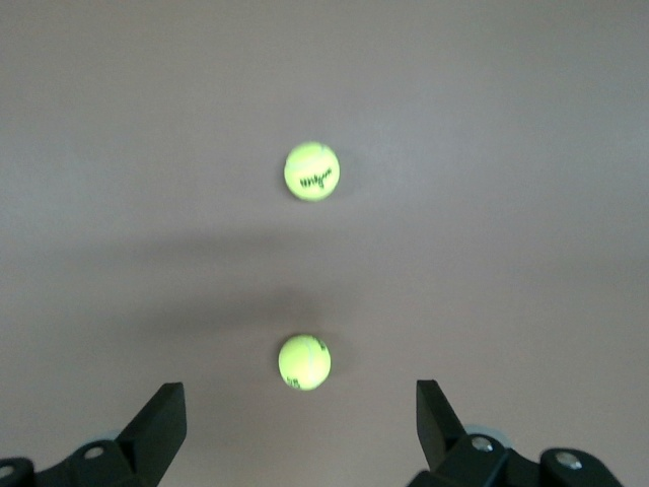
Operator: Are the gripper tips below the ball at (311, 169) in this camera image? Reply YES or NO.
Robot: YES
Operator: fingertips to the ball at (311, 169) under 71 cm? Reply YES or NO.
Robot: YES
